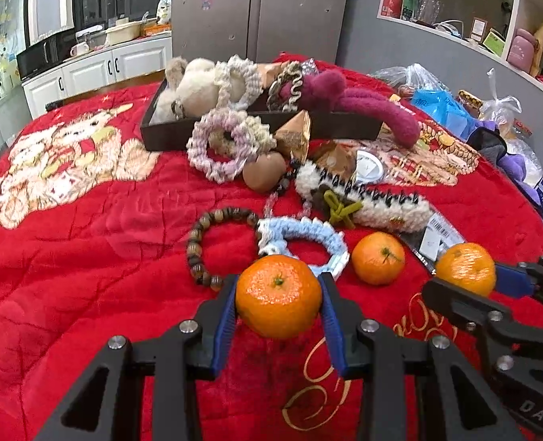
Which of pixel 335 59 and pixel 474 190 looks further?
pixel 335 59

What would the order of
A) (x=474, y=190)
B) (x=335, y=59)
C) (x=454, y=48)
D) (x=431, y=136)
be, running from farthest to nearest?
1. (x=335, y=59)
2. (x=454, y=48)
3. (x=431, y=136)
4. (x=474, y=190)

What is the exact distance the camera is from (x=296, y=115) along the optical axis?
23.9 cm

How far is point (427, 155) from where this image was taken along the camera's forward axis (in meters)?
0.308

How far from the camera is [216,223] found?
194 millimetres

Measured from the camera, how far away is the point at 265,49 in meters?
1.044

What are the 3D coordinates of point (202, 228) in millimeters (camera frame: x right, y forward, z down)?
(-53, 182, 6)

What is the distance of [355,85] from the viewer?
1.511 ft

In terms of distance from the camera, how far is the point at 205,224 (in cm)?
18.5

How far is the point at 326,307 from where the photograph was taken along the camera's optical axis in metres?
0.094

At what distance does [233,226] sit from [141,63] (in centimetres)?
167.8

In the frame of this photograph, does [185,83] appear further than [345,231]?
Yes

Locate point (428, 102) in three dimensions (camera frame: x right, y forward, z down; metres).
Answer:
(0.331, 0.399, -0.250)

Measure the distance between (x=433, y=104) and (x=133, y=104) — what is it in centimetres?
59.2

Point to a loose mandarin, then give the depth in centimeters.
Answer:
(378, 258), 15.3 centimeters

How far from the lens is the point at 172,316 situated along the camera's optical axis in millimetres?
139

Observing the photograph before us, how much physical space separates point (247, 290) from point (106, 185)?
212mm

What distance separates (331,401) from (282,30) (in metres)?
1.373

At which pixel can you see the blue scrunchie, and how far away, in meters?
(306, 236), 0.181 meters
